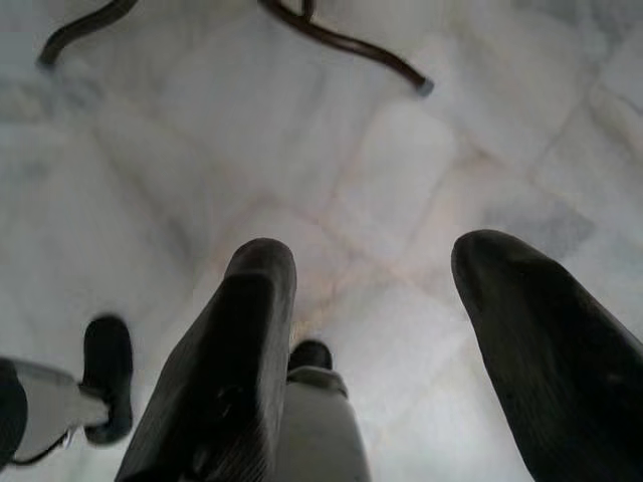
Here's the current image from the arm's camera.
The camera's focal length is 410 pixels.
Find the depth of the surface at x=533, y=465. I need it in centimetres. 6.9 cm.
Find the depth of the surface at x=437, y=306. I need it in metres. 0.644 m.
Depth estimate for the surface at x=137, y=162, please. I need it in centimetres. 65.3 cm.
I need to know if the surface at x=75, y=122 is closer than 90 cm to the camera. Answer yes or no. Yes.
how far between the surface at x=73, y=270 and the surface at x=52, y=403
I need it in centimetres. 28.5 cm.
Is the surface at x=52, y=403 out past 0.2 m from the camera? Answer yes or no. Yes.
